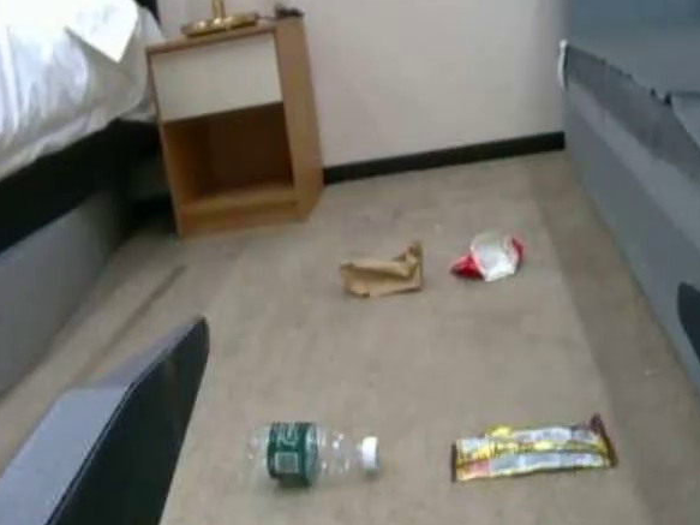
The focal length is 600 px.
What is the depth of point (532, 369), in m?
0.948
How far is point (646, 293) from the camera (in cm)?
100.2
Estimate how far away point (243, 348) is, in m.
1.158
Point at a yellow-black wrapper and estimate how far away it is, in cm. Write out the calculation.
Location: (532, 447)
Opposite edges: (452, 456), (610, 441)
Apparent span = sqrt((610 - 452)**2 + (456 - 441)**2) = 159 px
Physical span ~ 20.6 cm
Distance = focal length * physical span / apparent span = 600 * 20.6 / 159 = 77.7 cm
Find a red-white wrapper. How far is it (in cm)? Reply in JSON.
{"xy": [491, 255], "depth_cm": 126.3}
